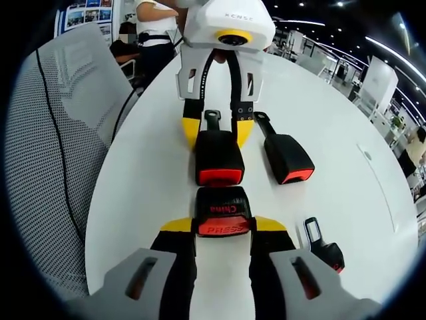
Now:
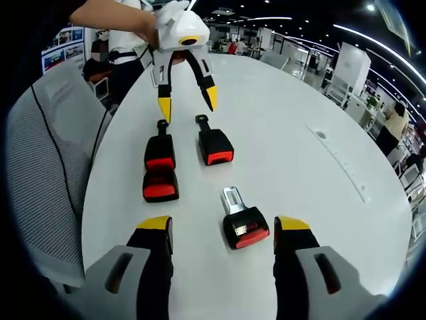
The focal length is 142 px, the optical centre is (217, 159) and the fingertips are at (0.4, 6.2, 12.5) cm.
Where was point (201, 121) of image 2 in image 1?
[261, 119]
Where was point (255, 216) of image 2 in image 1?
[335, 254]
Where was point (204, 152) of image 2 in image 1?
[281, 166]
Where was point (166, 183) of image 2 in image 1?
[239, 213]
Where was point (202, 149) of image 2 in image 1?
[274, 161]
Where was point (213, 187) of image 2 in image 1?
[288, 214]
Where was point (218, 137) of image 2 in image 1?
[295, 148]
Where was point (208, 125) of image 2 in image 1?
[271, 126]
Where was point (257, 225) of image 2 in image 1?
[338, 265]
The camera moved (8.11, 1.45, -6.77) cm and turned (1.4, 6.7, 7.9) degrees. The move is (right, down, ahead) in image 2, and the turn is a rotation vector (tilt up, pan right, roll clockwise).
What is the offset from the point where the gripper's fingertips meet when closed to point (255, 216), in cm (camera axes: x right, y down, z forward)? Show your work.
Same point in image 1: (335, 254)
Lens distortion: too large to triangulate
Estimated depth ≈ 16.0 cm
Right of the camera ≈ 4.6 cm
Down from the camera ≈ 6.9 cm
From the fingertips = (right, down, depth) - fingertips = (4.6, 6.9, 16.0) - (0.4, 6.2, 12.5) = (4.2, 0.7, 3.5) cm
Would closing now pinch that exact spot? no
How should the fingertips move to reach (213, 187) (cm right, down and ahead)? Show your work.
Same point in image 1: (288, 214)
Lens distortion: too large to triangulate
Estimated depth ≈ 21.9 cm
Right of the camera = (x - centre x) × depth / focal length = (213 - 217) × 21.9 / 142 = -0.6 cm
Down from the camera = (y - centre y) × depth / focal length = (187 - 159) × 21.9 / 142 = 4.3 cm
From the fingertips = (right, down, depth) - fingertips = (-0.6, 4.3, 21.9) - (0.4, 6.2, 12.5) = (-1.0, -1.9, 9.4) cm
Would closing now pinch that exact spot? no
